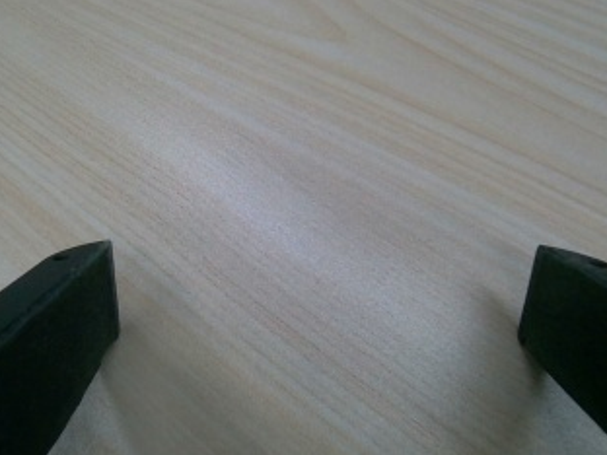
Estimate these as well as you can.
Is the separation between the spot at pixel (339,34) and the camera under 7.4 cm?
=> no
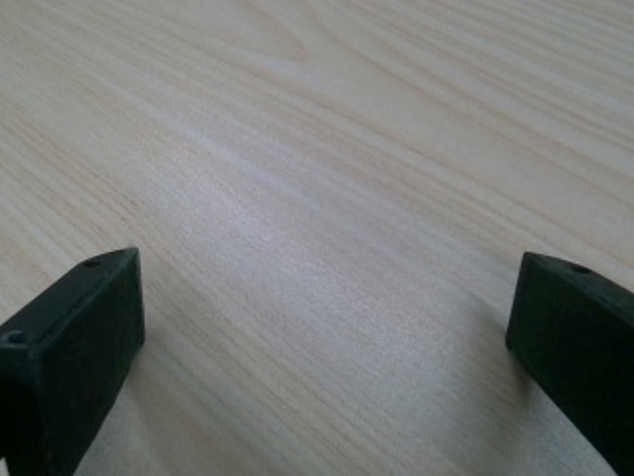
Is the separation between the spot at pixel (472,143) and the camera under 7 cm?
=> no
